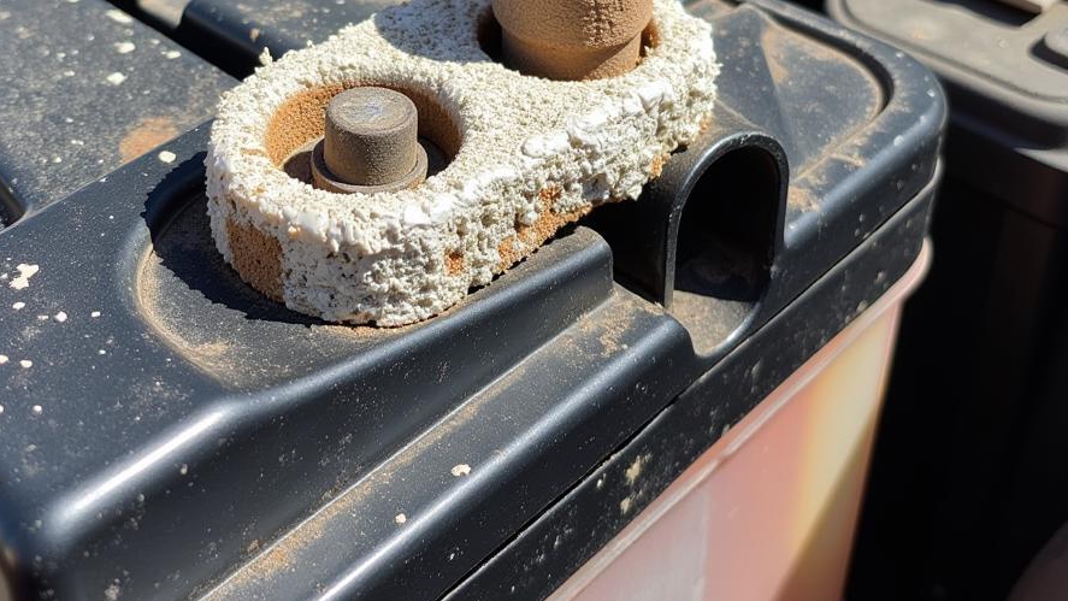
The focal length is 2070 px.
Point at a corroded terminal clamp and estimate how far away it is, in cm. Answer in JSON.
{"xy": [473, 92], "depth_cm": 27.6}
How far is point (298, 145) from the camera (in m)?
0.28
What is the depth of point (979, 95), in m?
0.35
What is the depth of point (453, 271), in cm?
26.4
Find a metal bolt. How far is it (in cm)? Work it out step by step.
Location: (369, 141)
Opposite edges: (314, 180), (416, 110)
Size in pixels = sqrt((416 - 314)^2 + (180 - 110)^2) = 124 px
Actual size ≈ 1.6 cm
Distance = focal length * actual size / size in pixels = 2070 * 1.6 / 124 = 26.7 cm
